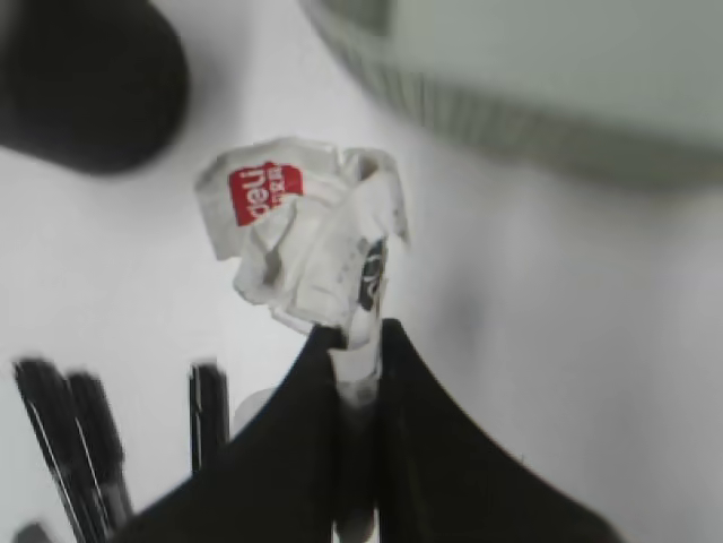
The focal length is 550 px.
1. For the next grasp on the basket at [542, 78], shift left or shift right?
Right.
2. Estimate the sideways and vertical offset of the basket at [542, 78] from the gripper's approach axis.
Right: 7.3 cm, up: 4.5 cm.
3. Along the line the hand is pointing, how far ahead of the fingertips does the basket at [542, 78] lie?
About 11.9 cm.
